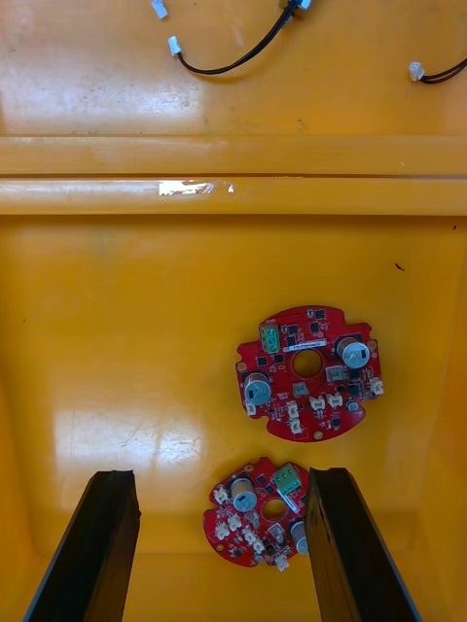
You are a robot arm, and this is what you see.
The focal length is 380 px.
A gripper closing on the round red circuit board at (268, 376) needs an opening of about 92mm.
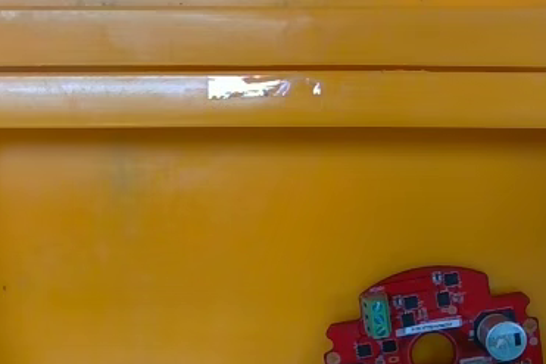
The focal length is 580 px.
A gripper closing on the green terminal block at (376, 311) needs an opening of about 11mm.
